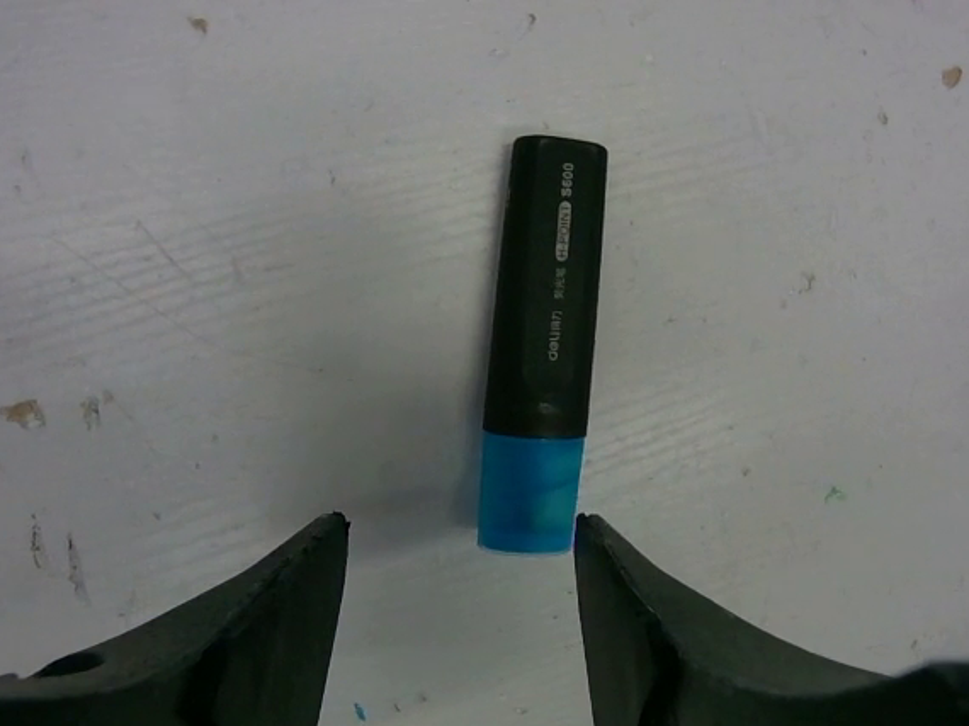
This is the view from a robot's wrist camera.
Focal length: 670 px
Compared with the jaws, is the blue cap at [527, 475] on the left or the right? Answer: right
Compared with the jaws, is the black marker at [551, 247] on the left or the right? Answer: right
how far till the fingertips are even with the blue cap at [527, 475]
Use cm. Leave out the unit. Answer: 2.1
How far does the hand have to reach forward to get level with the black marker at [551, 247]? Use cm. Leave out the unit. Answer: 5.7
